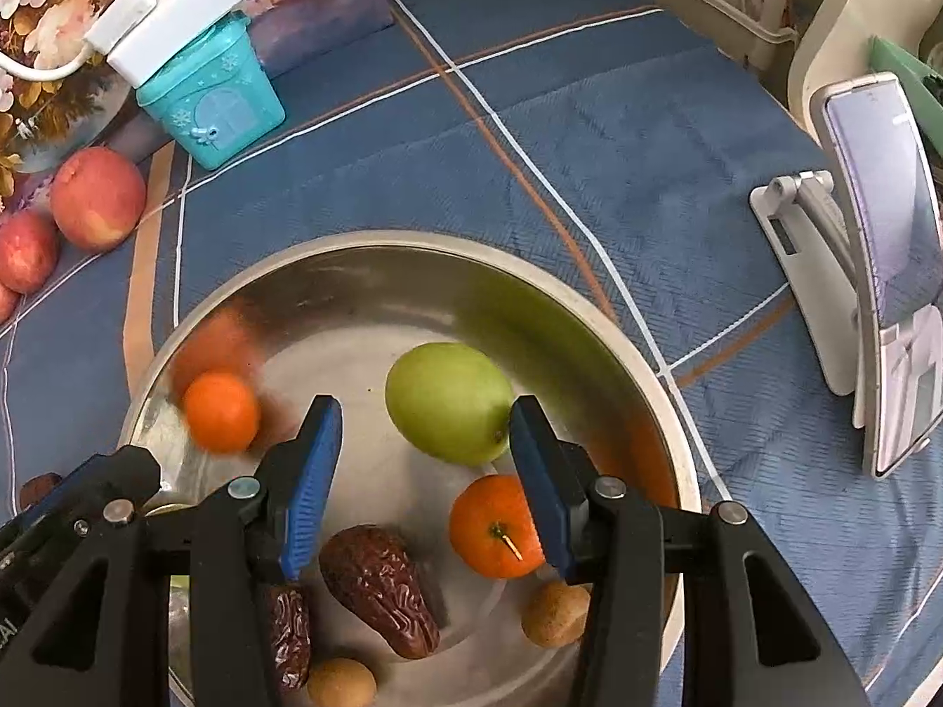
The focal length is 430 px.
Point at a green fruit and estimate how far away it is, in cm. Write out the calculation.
Pixel: (448, 397)
Edge pixels: (440, 459), (456, 342)
Size in pixels = sqrt((456 - 440)^2 + (459 - 342)^2) = 118 px
True size: about 3.6 cm
Distance = focal length * true size / size in pixels = 430 * 3.6 / 118 = 13.1 cm
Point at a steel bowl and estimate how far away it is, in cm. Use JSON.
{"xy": [331, 309], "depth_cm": 18.1}
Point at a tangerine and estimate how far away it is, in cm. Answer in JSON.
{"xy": [494, 537], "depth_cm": 11.4}
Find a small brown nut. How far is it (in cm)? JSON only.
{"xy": [553, 619], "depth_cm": 10.4}
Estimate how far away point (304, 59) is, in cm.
29.3
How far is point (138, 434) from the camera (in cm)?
15.9
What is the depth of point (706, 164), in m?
0.18
